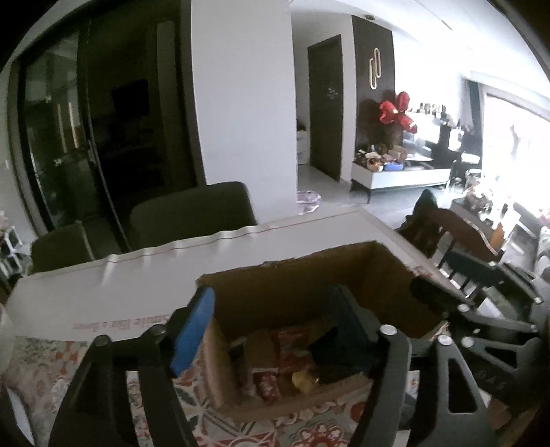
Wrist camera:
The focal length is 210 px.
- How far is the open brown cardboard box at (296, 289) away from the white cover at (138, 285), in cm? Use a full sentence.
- The open brown cardboard box at (296, 289) and the white cover at (138, 285) sit about 37.1 cm from each other.
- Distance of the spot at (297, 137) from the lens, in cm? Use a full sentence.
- The distance between the lens and the spot at (297, 137) is 318.5 cm.
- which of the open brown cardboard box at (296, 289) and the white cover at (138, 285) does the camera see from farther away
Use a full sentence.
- In this photo, of the open brown cardboard box at (296, 289) and the white cover at (138, 285), the more distant one is the white cover.
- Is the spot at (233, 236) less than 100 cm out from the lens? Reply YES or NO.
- YES
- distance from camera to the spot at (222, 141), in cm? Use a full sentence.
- The depth of the spot at (222, 141) is 112.2 cm.
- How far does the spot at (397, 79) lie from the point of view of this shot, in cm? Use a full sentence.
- The camera is separated from the spot at (397, 79) by 181.5 cm.
